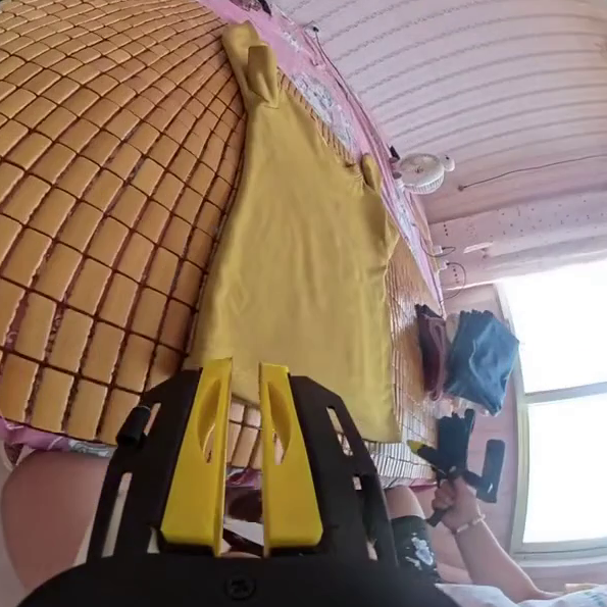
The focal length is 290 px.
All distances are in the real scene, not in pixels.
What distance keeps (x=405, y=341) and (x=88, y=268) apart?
2.455 ft

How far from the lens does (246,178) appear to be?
329 millimetres

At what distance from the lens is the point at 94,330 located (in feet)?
0.52

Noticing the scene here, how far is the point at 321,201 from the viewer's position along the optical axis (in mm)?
505

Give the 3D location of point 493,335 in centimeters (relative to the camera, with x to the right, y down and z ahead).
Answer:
(60.1, 7.1, 81.3)

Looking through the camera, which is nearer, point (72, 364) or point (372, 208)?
point (72, 364)

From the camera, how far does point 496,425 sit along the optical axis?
153.8cm

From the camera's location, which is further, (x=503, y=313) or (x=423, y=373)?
(x=503, y=313)

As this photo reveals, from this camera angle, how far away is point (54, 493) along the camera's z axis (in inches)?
4.30

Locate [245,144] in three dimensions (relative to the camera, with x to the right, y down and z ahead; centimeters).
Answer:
(-7.1, -22.3, 36.9)

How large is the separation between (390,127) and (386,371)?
189.9cm

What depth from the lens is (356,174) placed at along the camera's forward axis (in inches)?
30.19

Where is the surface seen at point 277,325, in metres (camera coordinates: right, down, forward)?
(-0.027, 0.024, 0.307)

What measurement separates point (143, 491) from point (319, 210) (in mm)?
482

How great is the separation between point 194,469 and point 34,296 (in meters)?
0.16

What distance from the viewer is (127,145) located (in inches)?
8.42

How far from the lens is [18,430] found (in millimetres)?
106

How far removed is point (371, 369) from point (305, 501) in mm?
454

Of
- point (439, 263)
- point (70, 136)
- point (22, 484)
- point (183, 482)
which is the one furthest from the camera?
point (439, 263)

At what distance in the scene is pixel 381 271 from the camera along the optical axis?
0.67 metres

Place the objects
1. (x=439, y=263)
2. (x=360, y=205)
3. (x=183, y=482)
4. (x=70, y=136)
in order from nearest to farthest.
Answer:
1. (x=183, y=482)
2. (x=70, y=136)
3. (x=360, y=205)
4. (x=439, y=263)

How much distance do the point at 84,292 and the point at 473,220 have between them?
2700 mm
